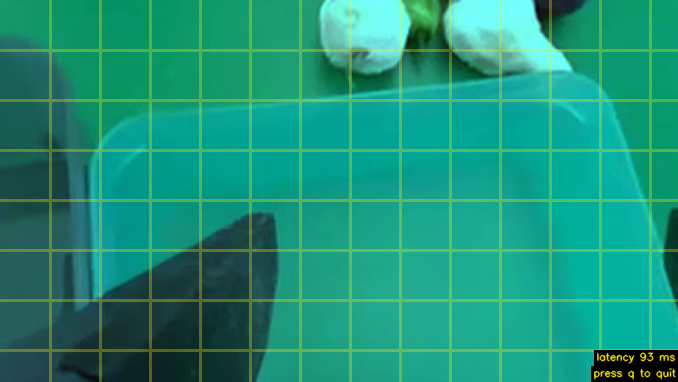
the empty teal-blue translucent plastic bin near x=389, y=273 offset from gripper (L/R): Left: 1.8 cm
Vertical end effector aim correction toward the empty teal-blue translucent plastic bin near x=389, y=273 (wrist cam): Down
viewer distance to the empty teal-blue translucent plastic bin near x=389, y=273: 28.3 cm
